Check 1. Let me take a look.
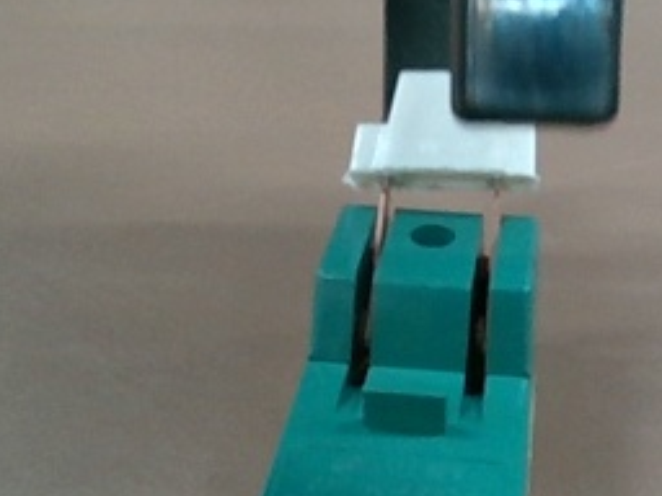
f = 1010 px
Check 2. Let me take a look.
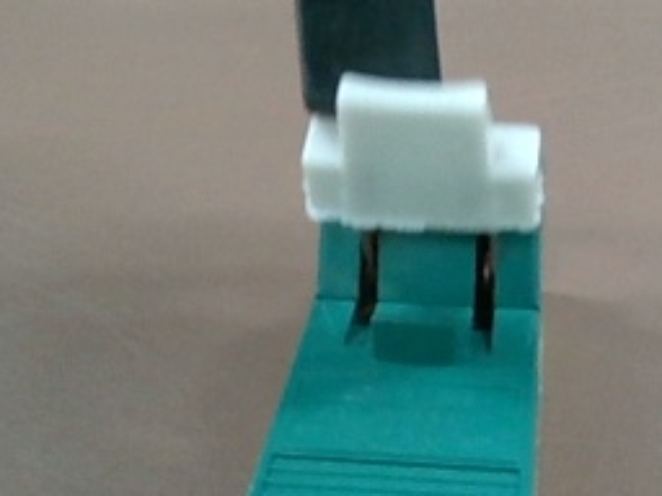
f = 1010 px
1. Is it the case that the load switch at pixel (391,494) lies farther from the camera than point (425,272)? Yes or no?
No.
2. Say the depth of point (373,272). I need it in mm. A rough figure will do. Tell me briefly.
Around 193 mm.
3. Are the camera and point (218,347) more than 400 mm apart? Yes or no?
No.
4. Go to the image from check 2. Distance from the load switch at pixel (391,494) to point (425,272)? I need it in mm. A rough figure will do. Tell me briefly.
roughly 50 mm
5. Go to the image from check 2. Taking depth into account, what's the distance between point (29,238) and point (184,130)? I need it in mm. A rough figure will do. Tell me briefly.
Approximately 73 mm.
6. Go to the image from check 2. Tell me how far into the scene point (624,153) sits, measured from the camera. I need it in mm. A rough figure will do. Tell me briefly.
Around 302 mm.
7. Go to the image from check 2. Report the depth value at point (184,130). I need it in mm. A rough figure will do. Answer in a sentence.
The camera is 337 mm from point (184,130).
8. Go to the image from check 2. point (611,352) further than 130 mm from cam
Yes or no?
Yes.
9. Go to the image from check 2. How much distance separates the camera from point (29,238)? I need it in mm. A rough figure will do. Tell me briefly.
284 mm.
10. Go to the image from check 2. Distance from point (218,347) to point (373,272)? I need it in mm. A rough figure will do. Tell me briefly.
approx 57 mm
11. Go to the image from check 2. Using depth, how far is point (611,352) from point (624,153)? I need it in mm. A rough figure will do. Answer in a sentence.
I get 102 mm.
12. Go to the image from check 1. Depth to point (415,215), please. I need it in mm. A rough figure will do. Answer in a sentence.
Point (415,215) sits about 205 mm away.
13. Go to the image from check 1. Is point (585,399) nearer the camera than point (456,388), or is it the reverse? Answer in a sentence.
Point (456,388) is nearer.
